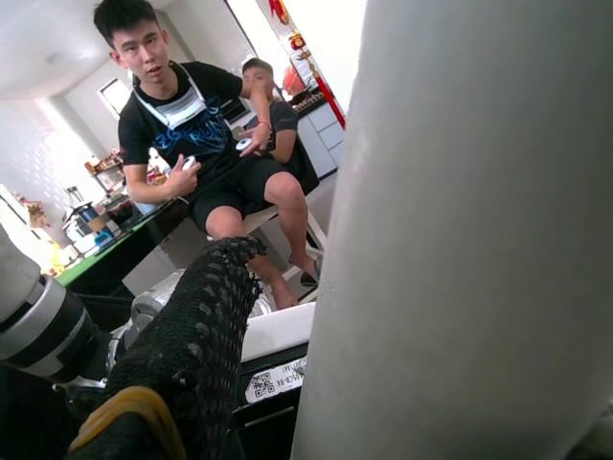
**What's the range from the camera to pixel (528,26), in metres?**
About 0.037 metres.

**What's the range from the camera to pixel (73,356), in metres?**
About 0.273 metres.

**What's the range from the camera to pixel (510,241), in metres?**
About 0.042 metres.

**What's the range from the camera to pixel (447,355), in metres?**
About 0.048 metres.

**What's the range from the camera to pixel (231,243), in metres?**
About 0.091 metres.

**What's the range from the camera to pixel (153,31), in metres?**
About 1.030 metres.

